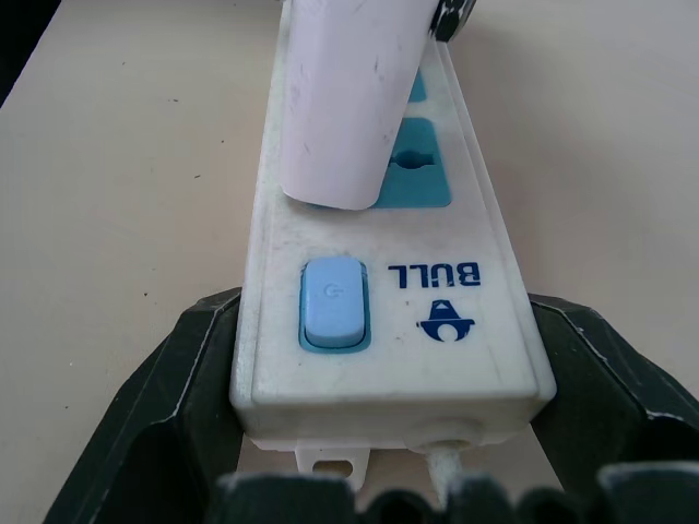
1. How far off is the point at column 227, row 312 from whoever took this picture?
~8.2 cm
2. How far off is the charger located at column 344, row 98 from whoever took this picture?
~7.7 cm
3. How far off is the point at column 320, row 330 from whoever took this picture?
~7.5 cm
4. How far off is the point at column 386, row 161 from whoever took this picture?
~9.0 cm
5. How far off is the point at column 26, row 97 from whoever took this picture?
~16.0 cm
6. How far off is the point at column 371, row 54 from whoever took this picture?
~7.2 cm
